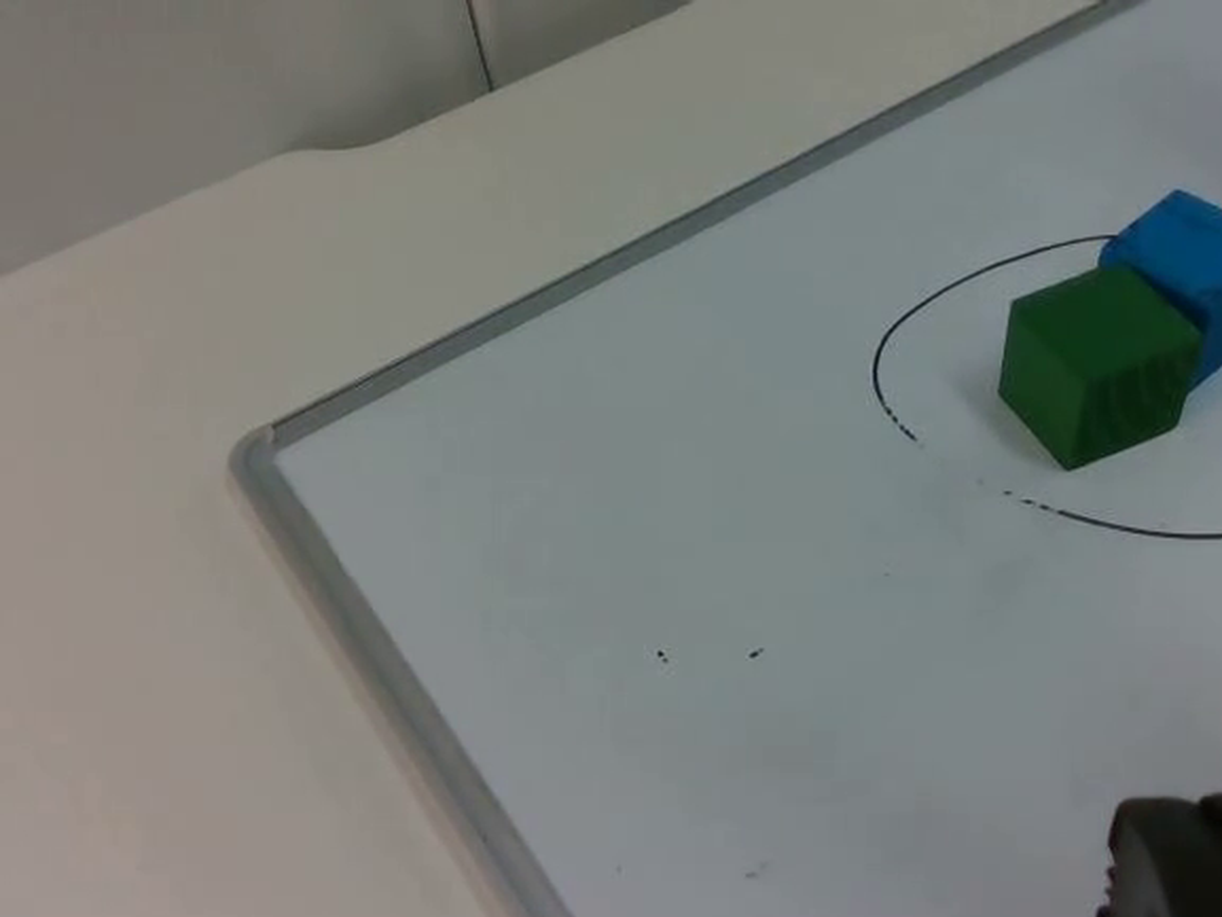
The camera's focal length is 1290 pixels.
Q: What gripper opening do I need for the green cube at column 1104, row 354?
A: Roughly 7.5 cm
